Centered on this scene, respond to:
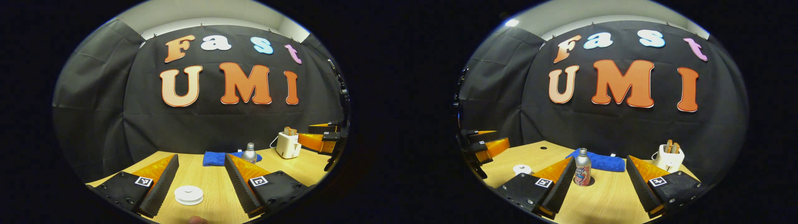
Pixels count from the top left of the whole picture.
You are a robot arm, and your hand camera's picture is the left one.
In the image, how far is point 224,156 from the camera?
21.37 inches

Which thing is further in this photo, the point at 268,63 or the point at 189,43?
the point at 189,43

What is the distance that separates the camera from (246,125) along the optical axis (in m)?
0.601

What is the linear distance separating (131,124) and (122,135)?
137 millimetres

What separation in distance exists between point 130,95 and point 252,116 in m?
0.922

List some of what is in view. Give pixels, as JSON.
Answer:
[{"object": "lid", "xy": [188, 194]}]

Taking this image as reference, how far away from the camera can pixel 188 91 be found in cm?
64.1

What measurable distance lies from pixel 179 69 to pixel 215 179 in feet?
2.553

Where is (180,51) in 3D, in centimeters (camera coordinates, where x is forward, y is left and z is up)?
(64.9, 15.7, 58.3)

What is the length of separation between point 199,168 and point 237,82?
61.5 centimetres

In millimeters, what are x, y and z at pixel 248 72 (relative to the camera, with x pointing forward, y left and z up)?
(560, -331, 316)

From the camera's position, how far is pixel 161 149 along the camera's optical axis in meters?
0.689

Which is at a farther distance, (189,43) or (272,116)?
(189,43)

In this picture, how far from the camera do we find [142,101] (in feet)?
2.185

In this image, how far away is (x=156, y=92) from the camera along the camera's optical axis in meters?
0.669

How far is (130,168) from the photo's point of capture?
0.353m

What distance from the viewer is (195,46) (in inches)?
24.72
